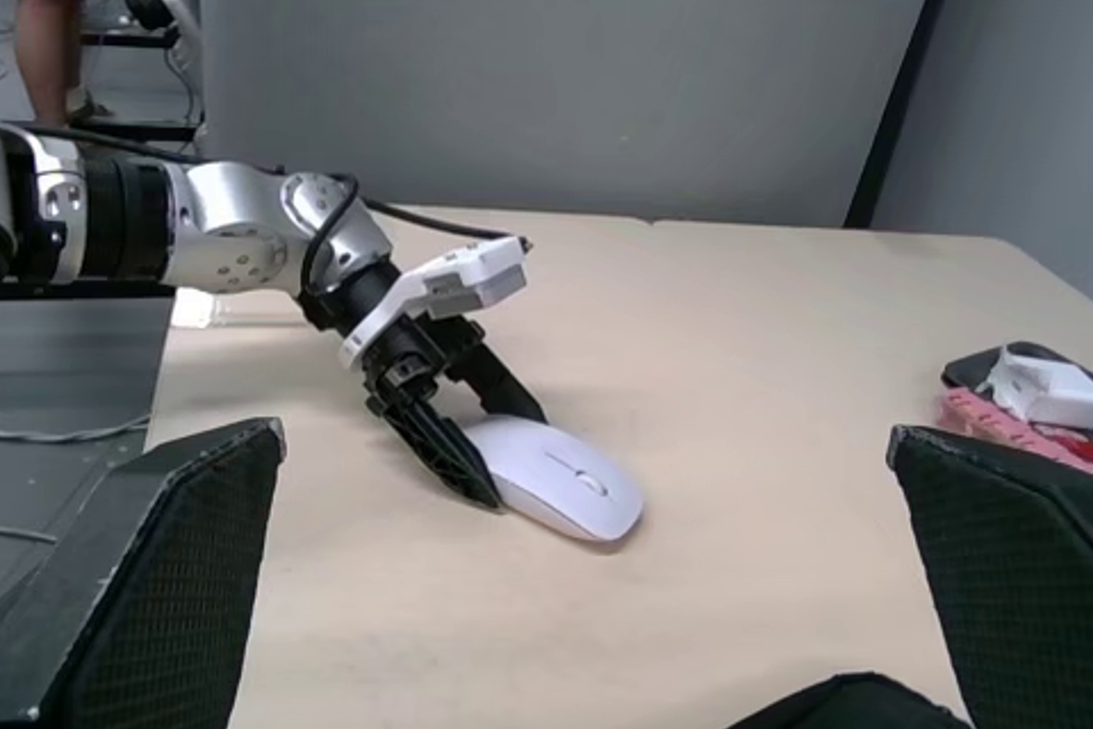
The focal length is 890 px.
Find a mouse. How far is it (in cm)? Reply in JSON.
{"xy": [552, 477], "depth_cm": 45.6}
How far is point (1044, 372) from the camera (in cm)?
59.0
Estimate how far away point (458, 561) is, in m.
0.416
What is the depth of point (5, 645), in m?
0.061
